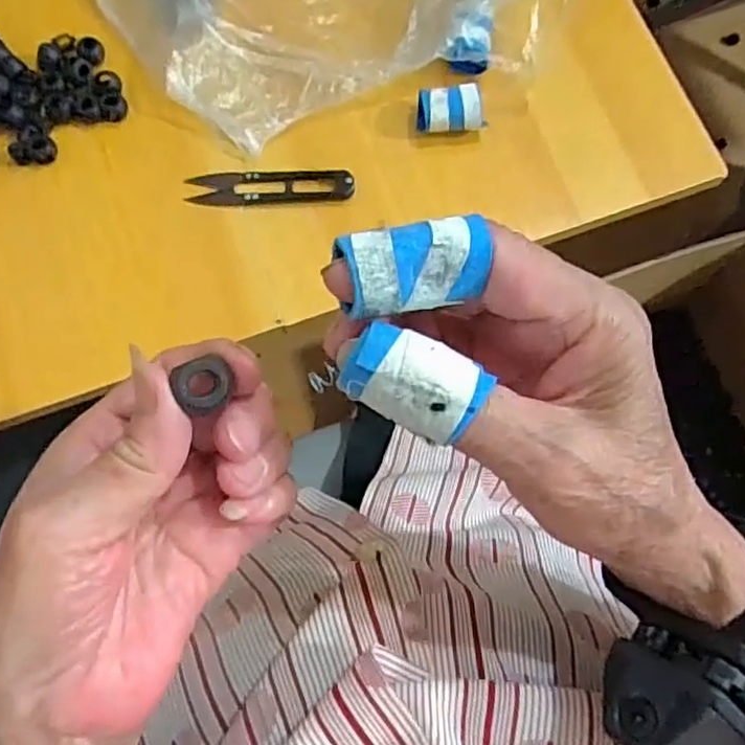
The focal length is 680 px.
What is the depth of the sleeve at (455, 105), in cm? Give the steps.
Opposite edges: (417, 108), (483, 108)
Physical size ≈ 4.2 cm
Size in pixels = 483 − 417 = 66 px
Distance = focal length × physical size / size in pixels = 680 × 4.2 / 66 = 43.3 cm
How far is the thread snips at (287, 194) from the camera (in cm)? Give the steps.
Opposite edges: (185, 183), (354, 179)
Physical size ≈ 10.5 cm
Size in pixels = √((354 − 185)² + (183 − 179)²) = 169 px
Distance = focal length × physical size / size in pixels = 680 × 10.5 / 169 = 42.2 cm
